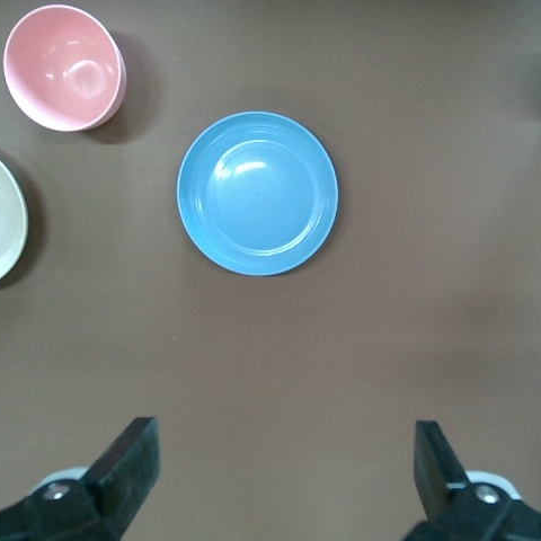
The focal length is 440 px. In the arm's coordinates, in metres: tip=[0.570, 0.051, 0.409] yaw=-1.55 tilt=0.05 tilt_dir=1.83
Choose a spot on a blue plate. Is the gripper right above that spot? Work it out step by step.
Blue plate: pixel (257, 179)
Going straight down, the gripper lands at: (323, 277)
Offset right in the picture ≈ -0.082 m
Offset up in the picture ≈ 0.127 m
Picture right, in the arm's axes = (cos(yaw), sin(yaw)) = (cos(-1.55), sin(-1.55)) = (0.021, -1.000)
Picture up, in the arm's axes = (-sin(yaw), cos(yaw)) = (1.000, 0.021)
Move = offset right * picture right + offset up * picture up = -0.082 * (0.021, -1.000) + 0.127 * (1.000, 0.021) = (0.125, 0.085) m
Target = tip + move = (0.570, 0.051) + (0.125, 0.085) = (0.695, 0.136) m
Length of the move = sqrt(0.125^2 + 0.085^2) = 0.151 m
Lined up (within 0.02 m)? 0.151 >= 0.02, so no
